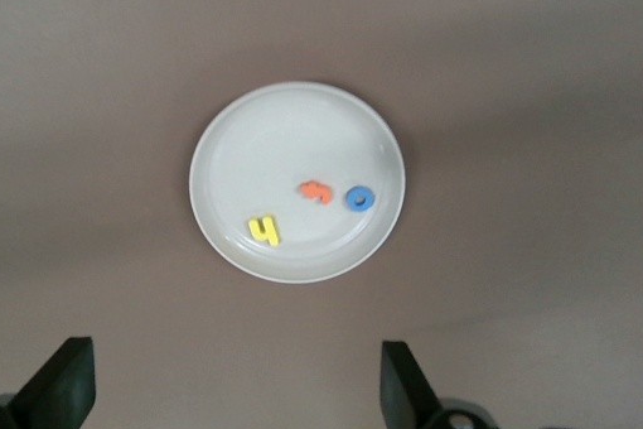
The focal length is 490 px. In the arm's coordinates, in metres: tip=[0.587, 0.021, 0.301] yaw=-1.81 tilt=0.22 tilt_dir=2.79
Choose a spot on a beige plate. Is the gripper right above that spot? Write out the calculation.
Beige plate: at (247, 141)
Going straight down, the gripper lands at: (266, 130)
Offset right in the image ≈ -0.018 m
Offset up in the image ≈ -0.011 m
Image right, in the arm's axes = (cos(yaw), sin(yaw)) = (cos(-1.81), sin(-1.81)) = (-0.237, -0.972)
Image up, in the arm's axes = (-sin(yaw), cos(yaw)) = (0.972, -0.237)
Move = offset right * image right + offset up * image up = -0.018 * (-0.237, -0.972) + (-0.011) * (0.972, -0.237) = (-0.006, 0.020) m
Target = tip + move = (0.587, 0.021) + (-0.006, 0.020) = (0.581, 0.041) m
Length of the move = sqrt((-0.006)^2 + 0.020^2) = 0.021 m
Lined up (within 0.02 m)? 0.021 >= 0.02, so no
